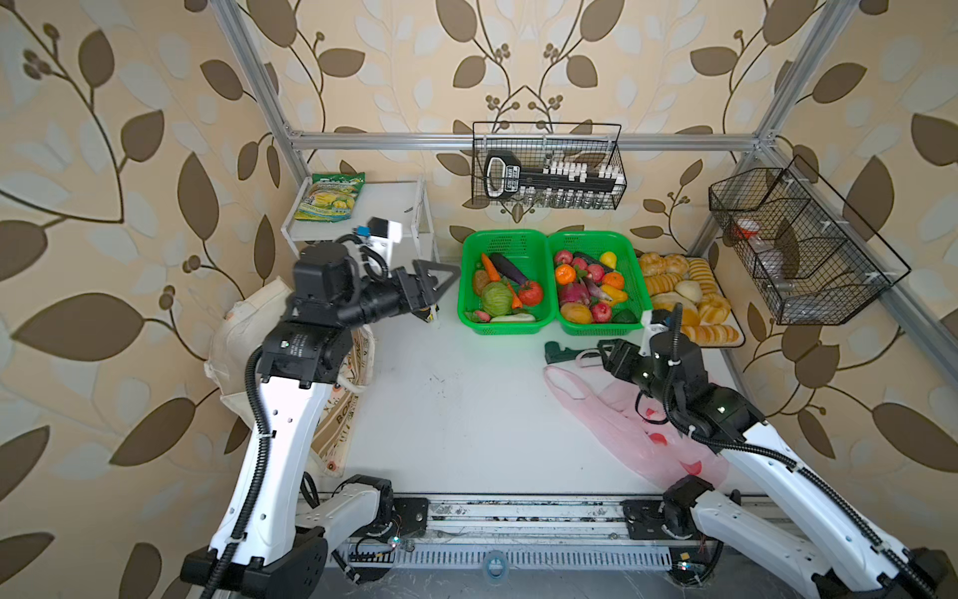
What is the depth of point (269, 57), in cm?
80.9
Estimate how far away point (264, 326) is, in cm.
78.7
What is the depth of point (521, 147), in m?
0.934
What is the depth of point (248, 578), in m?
0.347
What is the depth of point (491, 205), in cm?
112.7
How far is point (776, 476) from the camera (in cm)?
45.3
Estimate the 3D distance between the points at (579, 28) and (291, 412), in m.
0.870
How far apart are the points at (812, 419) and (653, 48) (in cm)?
87.3
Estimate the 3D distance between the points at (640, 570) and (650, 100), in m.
1.002
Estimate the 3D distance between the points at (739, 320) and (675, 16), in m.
0.775
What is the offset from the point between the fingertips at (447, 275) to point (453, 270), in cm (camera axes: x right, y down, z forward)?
1.4, -0.5, -4.2
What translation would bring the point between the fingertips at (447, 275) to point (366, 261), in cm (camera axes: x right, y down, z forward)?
-10.7, -1.5, -7.2
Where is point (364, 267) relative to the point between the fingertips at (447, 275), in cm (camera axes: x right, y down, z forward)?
-10.9, -0.7, -7.3
